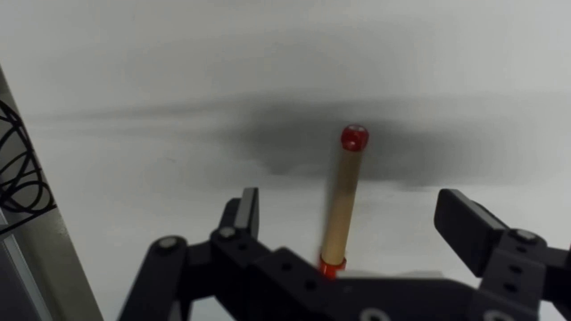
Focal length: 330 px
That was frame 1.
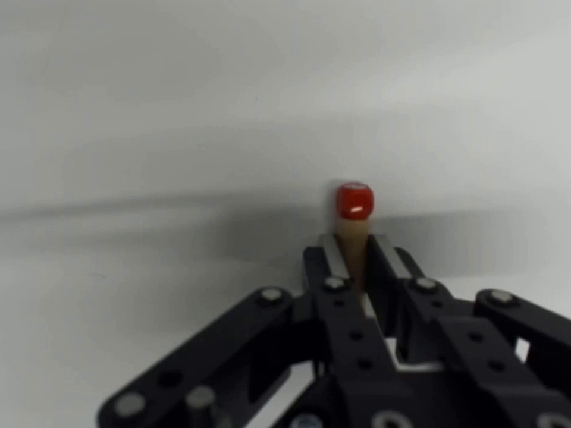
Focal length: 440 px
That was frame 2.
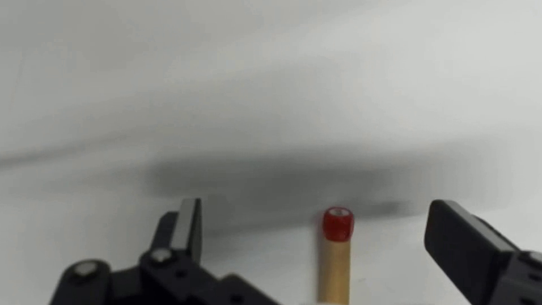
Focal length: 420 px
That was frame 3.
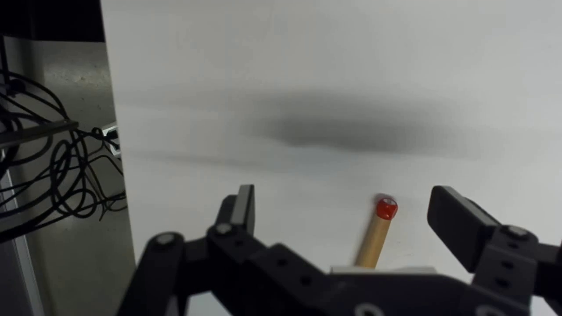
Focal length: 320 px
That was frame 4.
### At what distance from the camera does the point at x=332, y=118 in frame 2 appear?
approximately 16.2cm

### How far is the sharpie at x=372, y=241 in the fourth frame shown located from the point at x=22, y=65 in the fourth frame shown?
approximately 147.0cm

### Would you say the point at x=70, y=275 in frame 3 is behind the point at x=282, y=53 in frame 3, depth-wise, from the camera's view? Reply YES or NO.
NO

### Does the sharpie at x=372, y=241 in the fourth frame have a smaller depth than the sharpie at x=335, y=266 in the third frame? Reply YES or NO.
NO

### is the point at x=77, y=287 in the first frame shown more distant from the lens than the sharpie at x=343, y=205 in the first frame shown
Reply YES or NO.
YES

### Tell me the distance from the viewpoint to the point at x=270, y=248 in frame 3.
approximately 19.2cm

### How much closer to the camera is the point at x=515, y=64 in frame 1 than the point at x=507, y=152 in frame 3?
3.0cm

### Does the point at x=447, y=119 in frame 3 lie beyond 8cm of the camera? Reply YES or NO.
YES

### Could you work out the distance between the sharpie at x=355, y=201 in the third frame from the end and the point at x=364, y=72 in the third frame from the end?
approximately 4.7cm

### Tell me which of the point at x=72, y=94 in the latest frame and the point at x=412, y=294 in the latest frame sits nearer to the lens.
the point at x=412, y=294 in the latest frame

